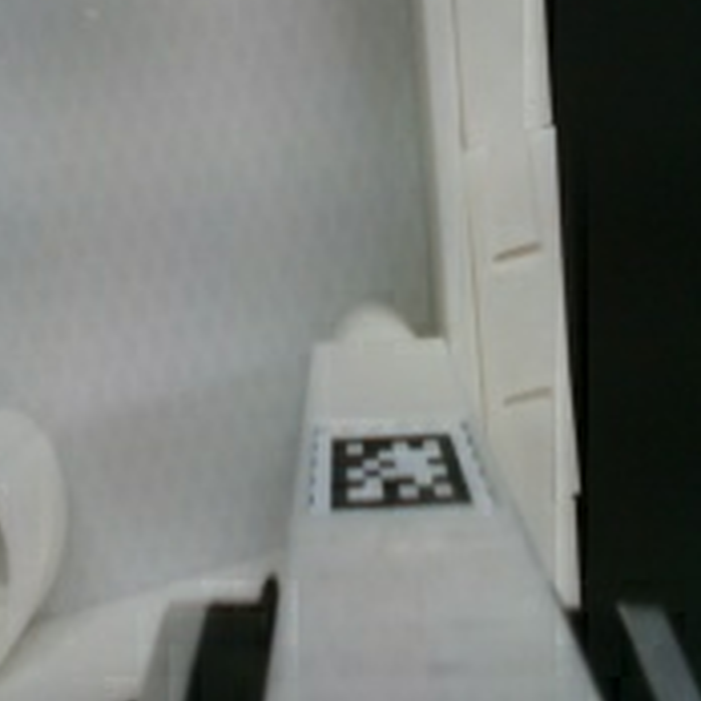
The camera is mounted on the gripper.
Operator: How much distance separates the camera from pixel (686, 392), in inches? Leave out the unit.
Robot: 7.2
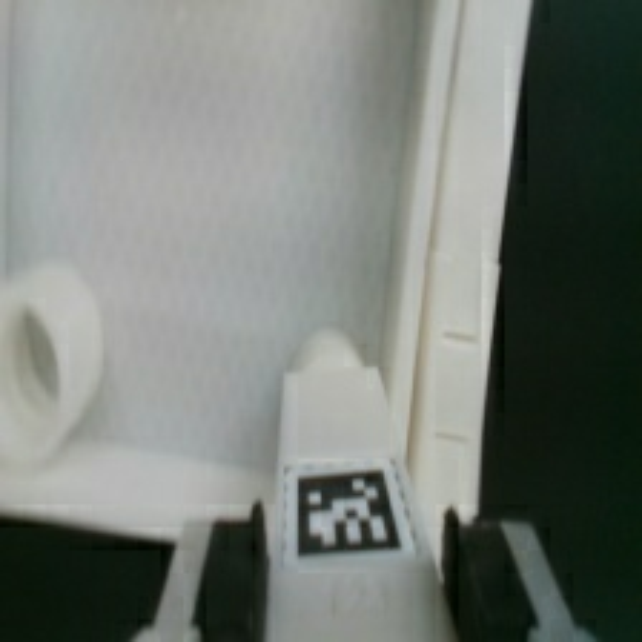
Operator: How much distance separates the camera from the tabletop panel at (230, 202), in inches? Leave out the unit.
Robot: 6.5
